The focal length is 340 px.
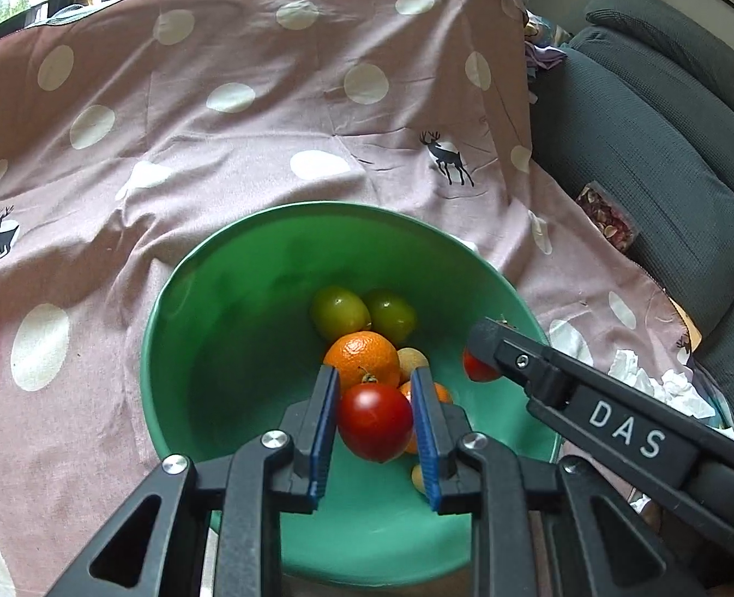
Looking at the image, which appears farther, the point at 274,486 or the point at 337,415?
the point at 337,415

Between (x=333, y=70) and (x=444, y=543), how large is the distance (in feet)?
1.78

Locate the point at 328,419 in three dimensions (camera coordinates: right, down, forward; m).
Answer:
(-0.012, 0.036, 0.095)

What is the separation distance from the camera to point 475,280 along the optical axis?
208mm

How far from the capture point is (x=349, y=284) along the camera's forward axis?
0.785 ft

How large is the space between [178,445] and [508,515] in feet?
0.38

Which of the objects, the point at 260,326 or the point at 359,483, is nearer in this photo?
the point at 359,483

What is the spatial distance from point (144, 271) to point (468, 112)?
48.2 centimetres

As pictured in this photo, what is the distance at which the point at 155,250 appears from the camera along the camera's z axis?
0.19 m

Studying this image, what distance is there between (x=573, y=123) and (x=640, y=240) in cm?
26.0

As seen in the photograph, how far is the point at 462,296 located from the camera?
217 millimetres

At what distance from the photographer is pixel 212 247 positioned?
0.516 ft

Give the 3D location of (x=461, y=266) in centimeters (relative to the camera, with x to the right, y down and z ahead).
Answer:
(6.1, -2.1, 21.1)

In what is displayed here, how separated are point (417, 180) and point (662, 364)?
45.0 centimetres

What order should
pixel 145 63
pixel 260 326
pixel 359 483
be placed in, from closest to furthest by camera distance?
pixel 359 483 < pixel 260 326 < pixel 145 63

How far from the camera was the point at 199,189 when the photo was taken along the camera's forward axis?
0.916 ft

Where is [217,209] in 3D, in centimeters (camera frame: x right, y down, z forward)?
(-13.2, -7.7, 26.7)

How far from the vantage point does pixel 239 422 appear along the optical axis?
173mm

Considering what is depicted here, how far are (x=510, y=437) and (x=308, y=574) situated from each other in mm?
133

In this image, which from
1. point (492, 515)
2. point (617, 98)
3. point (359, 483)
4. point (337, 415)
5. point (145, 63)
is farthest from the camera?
point (617, 98)

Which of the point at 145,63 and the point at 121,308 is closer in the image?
the point at 121,308

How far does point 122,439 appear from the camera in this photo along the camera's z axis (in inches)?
5.45

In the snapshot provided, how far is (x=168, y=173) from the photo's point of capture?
0.865 ft
